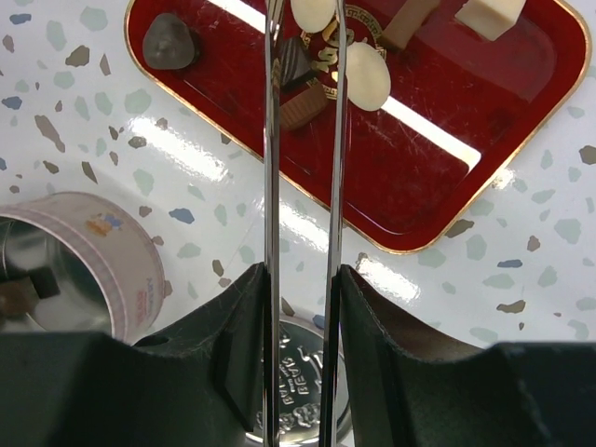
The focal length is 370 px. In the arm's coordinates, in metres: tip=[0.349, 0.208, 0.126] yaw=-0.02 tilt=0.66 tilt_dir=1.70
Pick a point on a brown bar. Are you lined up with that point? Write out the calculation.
Brown bar: at (304, 106)
Going straight down, the gripper lands at: (322, 217)
Error right in the image ≈ -0.009 m
Error up in the image ≈ 0.073 m
Image right, in the arm's axes = (cos(yaw), sin(yaw)) = (cos(-0.02), sin(-0.02)) = (1.000, -0.020)
Image up, in the arm's axes = (-sin(yaw), cos(yaw)) = (0.020, 1.000)
Move = error right × image right + error up × image up = -0.009 × (1.000, -0.020) + 0.073 × (0.020, 1.000) = (-0.008, 0.073) m
New position = tip + move = (0.349, 0.208) + (-0.008, 0.073) = (0.341, 0.281) m
Length of the move = √((-0.008)² + 0.073²) = 0.073 m
Lined up (within 0.02 m)? 0.073 ≥ 0.02, so no
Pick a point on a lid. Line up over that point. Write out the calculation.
Lid: at (301, 339)
Going straight down, the gripper lands at: (322, 217)
Error right in the image ≈ -0.016 m
Error up in the image ≈ -0.098 m
Image right, in the arm's axes = (cos(yaw), sin(yaw)) = (cos(-0.02), sin(-0.02)) = (1.000, -0.020)
Image up, in the arm's axes = (-sin(yaw), cos(yaw)) = (0.020, 1.000)
Move = error right × image right + error up × image up = -0.016 × (1.000, -0.020) + (-0.098) × (0.020, 1.000) = (-0.018, -0.098) m
New position = tip + move = (0.349, 0.208) + (-0.018, -0.098) = (0.331, 0.110) m
Length of the move = √((-0.018)² + (-0.098)²) = 0.100 m
Lined up already (within 0.02 m)? 0.100 ≥ 0.02, so no
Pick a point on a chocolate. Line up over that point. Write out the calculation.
Chocolate: at (170, 44)
Going straight down, the gripper lands at: (322, 217)
Error right in the image ≈ -0.090 m
Error up in the image ≈ 0.110 m
Image right, in the arm's axes = (cos(yaw), sin(yaw)) = (cos(-0.02), sin(-0.02)) = (1.000, -0.020)
Image up, in the arm's axes = (-sin(yaw), cos(yaw)) = (0.020, 1.000)
Move = error right × image right + error up × image up = -0.090 × (1.000, -0.020) + 0.110 × (0.020, 1.000) = (-0.088, 0.112) m
New position = tip + move = (0.349, 0.208) + (-0.088, 0.112) = (0.261, 0.320) m
Length of the move = √((-0.088)² + 0.112²) = 0.142 m
Lined up already (within 0.02 m)? 0.142 ≥ 0.02, so no
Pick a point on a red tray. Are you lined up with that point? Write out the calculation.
Red tray: at (470, 98)
Going straight down, the gripper lands at: (322, 217)
Error right in the image ≈ 0.092 m
Error up in the image ≈ 0.080 m
Image right, in the arm's axes = (cos(yaw), sin(yaw)) = (cos(-0.02), sin(-0.02)) = (1.000, -0.020)
Image up, in the arm's axes = (-sin(yaw), cos(yaw)) = (0.020, 1.000)
Move = error right × image right + error up × image up = 0.092 × (1.000, -0.020) + 0.080 × (0.020, 1.000) = (0.094, 0.078) m
New position = tip + move = (0.349, 0.208) + (0.094, 0.078) = (0.443, 0.286) m
Length of the move = √(0.094² + 0.078²) = 0.122 m
Lined up (within 0.02 m)? 0.122 ≥ 0.02, so no
